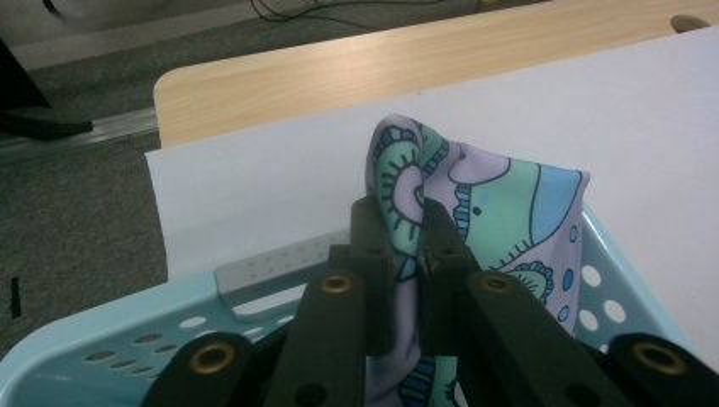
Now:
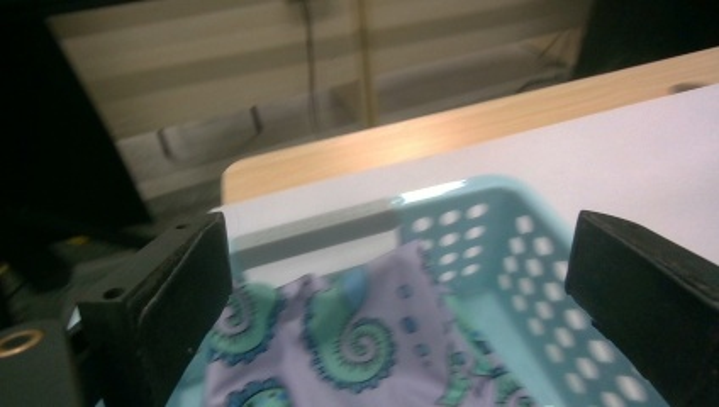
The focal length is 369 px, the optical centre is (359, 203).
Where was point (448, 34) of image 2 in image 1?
out of view
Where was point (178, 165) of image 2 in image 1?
[70, 25]
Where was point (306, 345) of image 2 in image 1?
hidden
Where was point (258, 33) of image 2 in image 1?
out of view
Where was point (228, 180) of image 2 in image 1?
[162, 100]
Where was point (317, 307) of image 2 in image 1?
hidden
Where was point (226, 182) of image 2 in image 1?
[160, 102]
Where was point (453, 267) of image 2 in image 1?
hidden
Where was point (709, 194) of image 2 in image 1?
[700, 165]
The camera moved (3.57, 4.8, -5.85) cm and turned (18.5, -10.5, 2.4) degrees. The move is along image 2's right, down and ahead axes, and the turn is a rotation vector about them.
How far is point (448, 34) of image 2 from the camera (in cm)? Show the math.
In image 1: out of view, so can't triangulate
Depth ≈ 144.6 cm
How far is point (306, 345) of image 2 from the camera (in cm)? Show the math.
In image 1: hidden, so can't triangulate
Depth ≈ 19.1 cm
